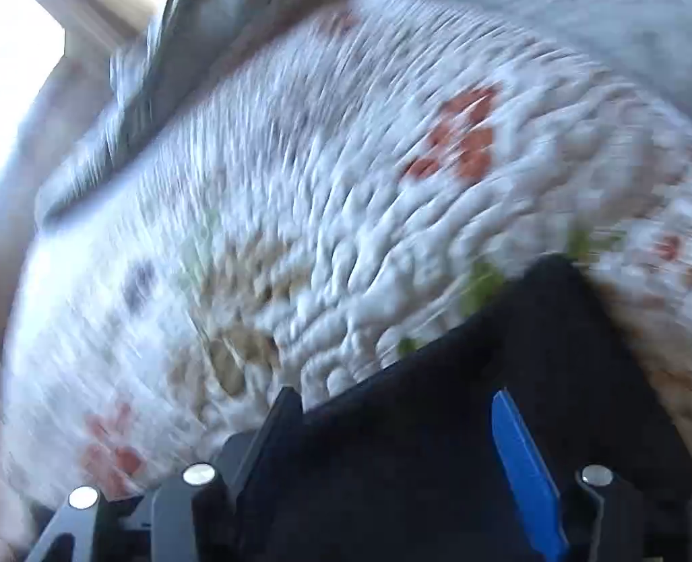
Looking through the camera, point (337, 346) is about 0.20 m away.
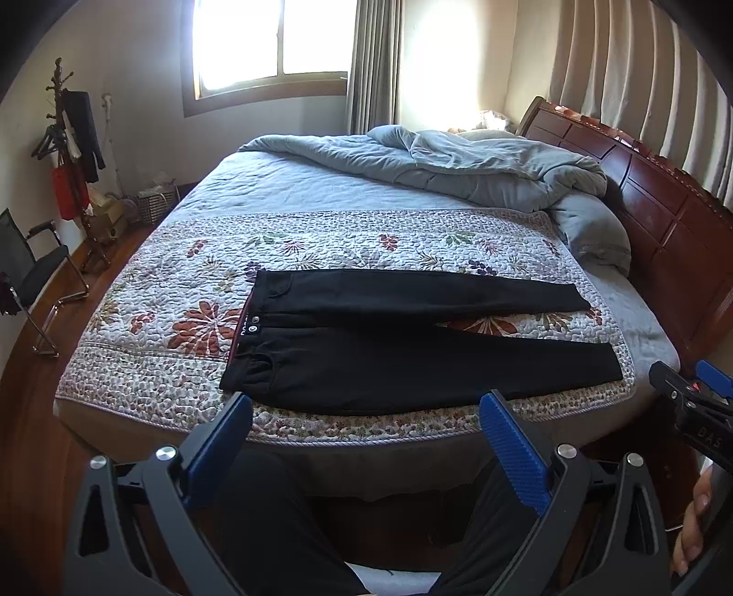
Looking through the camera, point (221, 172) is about 1.26 m away.
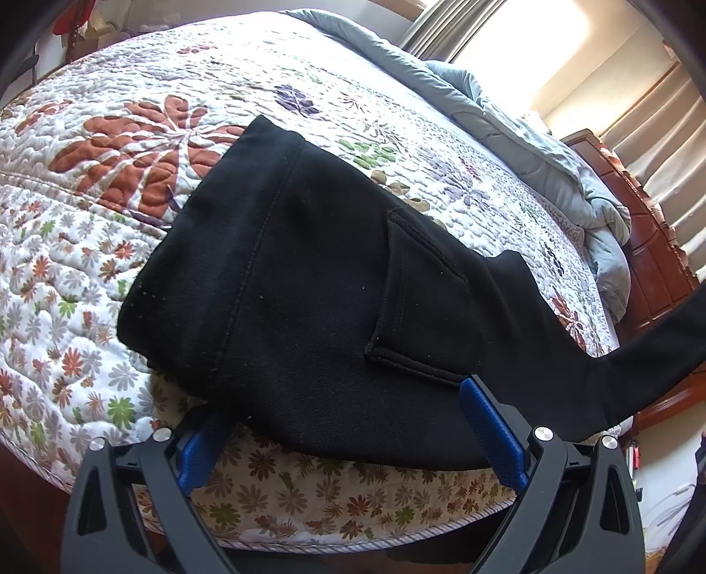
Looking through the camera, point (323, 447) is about 0.09 m away.
